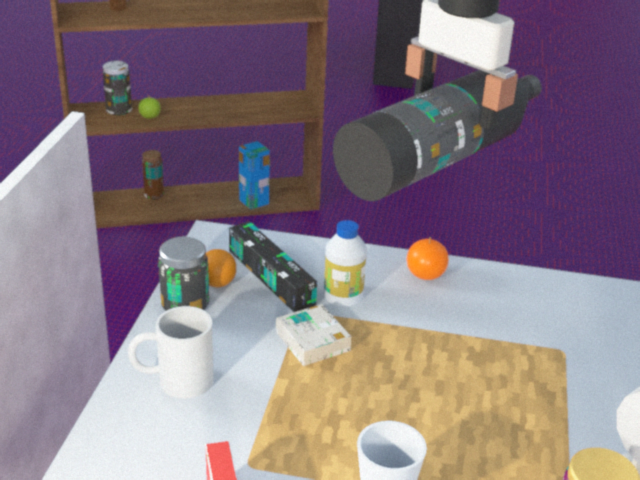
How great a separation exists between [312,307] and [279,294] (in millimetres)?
73

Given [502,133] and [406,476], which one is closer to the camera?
[406,476]

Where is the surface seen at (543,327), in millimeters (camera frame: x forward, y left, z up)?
(1362, -317, -124)

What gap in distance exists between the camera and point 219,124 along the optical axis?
2777 millimetres

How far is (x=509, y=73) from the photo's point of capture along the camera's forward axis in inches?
40.66

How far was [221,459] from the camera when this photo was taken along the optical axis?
1.019 metres

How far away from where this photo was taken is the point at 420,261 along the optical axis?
4.647 feet

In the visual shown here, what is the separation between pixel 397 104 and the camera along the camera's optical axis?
3.458 feet

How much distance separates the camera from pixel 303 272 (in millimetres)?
1377

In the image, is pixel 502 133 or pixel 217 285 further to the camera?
pixel 217 285

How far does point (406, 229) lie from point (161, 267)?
168.7cm

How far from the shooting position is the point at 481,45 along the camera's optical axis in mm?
1028

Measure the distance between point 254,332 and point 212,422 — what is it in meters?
0.184

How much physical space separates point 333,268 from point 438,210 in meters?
1.719

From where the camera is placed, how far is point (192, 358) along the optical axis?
1178mm

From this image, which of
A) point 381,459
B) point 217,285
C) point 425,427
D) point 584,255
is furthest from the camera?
point 584,255

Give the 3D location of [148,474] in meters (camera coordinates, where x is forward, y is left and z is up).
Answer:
(1.100, 0.197, -0.269)

